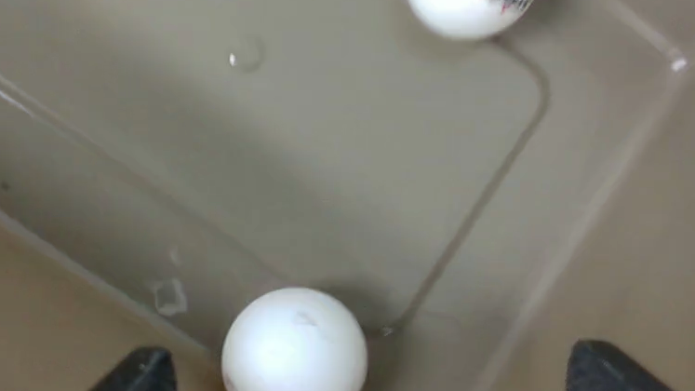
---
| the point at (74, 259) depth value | 24.3 cm |
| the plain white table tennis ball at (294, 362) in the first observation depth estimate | 21.9 cm |
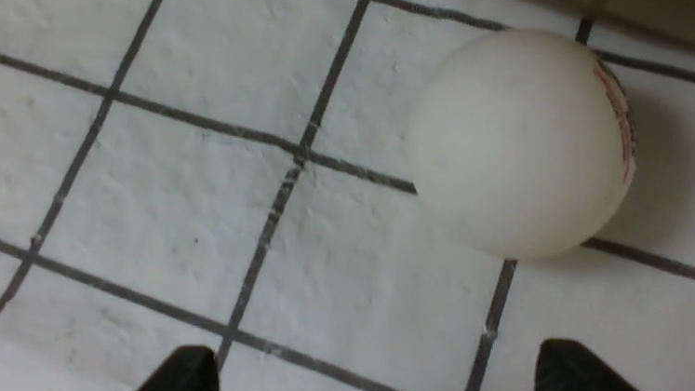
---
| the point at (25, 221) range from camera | 18.3 cm |
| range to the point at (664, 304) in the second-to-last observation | 22.5 cm |
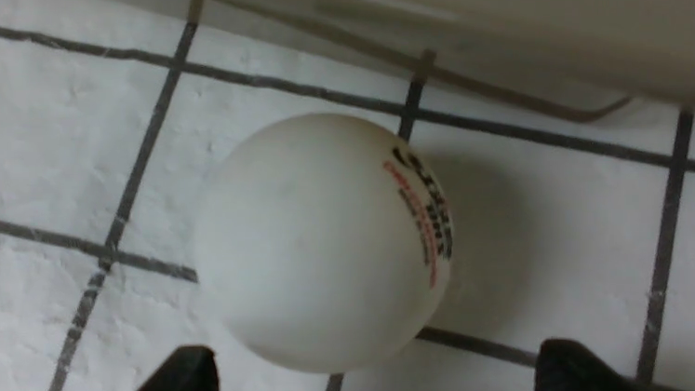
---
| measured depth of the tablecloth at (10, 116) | 17.0 cm |
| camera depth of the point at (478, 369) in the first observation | 26.0 cm |
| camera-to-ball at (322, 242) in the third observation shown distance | 11.4 cm |
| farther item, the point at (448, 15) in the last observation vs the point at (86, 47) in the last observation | the point at (86, 47) in the last observation |
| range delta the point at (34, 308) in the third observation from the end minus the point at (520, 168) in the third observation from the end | -5.5 cm |
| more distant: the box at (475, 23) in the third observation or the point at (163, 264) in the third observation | the point at (163, 264) in the third observation |
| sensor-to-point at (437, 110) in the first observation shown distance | 25.9 cm |
